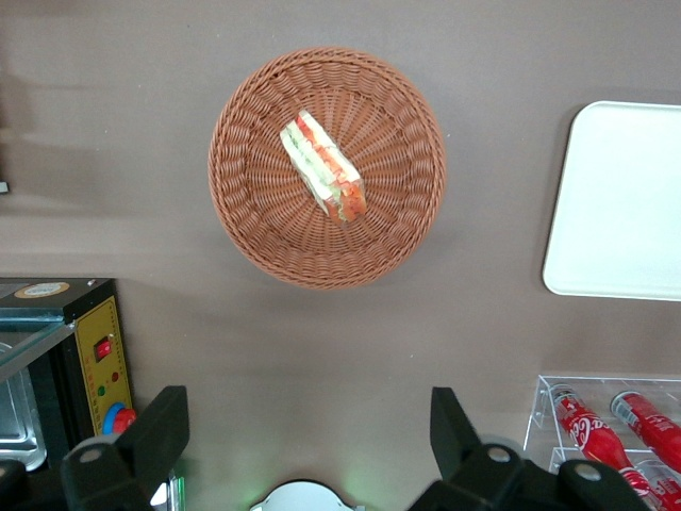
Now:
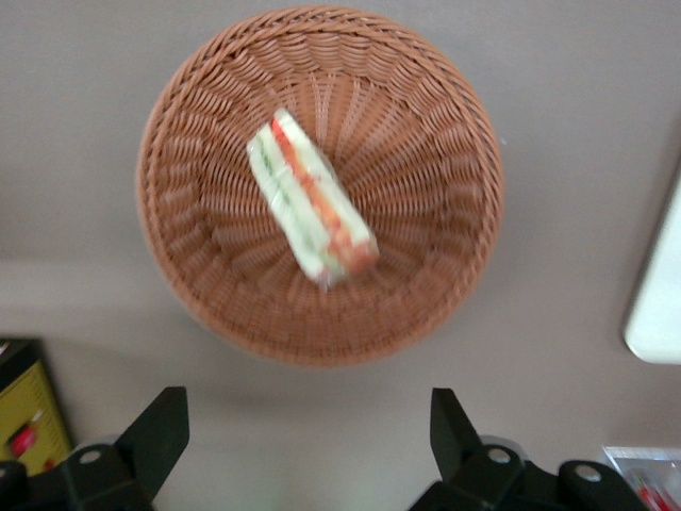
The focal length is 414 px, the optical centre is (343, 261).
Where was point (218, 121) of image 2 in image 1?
[261, 118]
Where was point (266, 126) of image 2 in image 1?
[293, 121]
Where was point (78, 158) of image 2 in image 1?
[162, 143]
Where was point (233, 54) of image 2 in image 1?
[276, 74]
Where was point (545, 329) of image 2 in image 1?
[486, 272]
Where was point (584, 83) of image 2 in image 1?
[497, 98]
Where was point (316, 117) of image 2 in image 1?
[325, 116]
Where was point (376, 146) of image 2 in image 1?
[364, 136]
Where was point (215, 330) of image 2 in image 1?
[253, 258]
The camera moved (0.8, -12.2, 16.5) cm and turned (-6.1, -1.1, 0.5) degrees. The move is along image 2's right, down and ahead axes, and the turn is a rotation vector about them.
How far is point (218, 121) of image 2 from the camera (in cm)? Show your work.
Match in image 1: (261, 118)
Lens distortion: small
With the camera's turn undone = (261, 118) rotated by (6.1, 1.1, -0.5) degrees = (264, 68)
Disparity in y = 68 - 121 = -53 px
Pixels from centre = 68 - 261 = -193 px
Depth = (focal length * move down - pixels from centre * move ahead) / disparity = (414 * (-12.2) - (-193) * 16.5) / (-53) = (-5050.8 - (-3184.5)) / (-53) = -1866.3 / (-53) = 35.2 cm
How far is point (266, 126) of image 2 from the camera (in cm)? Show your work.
Match in image 1: (293, 121)
Lens distortion: small
With the camera's turn undone = (293, 121) rotated by (6.1, 1.1, -0.5) degrees = (298, 71)
Disparity in y = 71 - 126 = -55 px
Pixels from centre = 71 - 261 = -190 px
Depth = (focal length * move down - pixels from centre * move ahead) / disparity = (414 * (-12.2) - (-190) * 16.5) / (-55) = (-5050.8 - (-3135)) / (-55) = -1915.8 / (-55) = 34.8 cm
